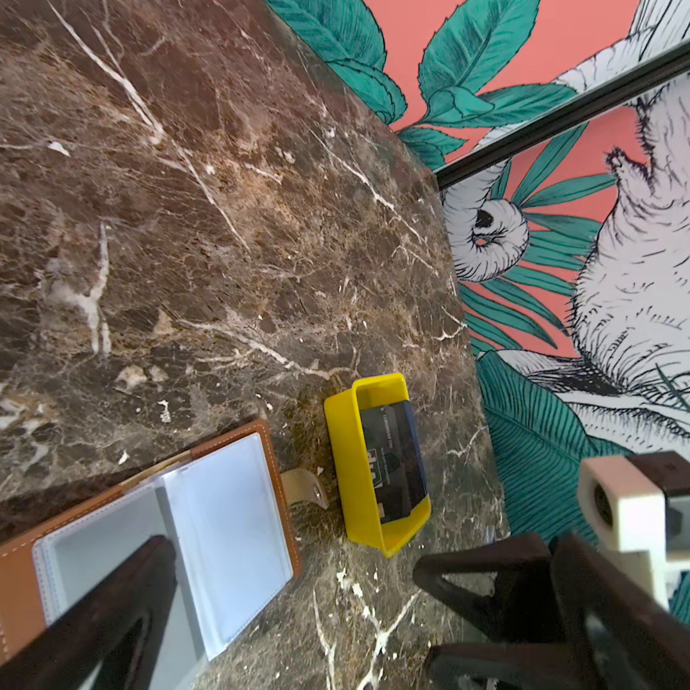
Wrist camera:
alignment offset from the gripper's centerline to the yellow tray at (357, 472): right by 0.001m, down by 0.145m
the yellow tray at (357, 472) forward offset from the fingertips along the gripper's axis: 0.169m
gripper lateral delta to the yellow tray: right by 0.001m
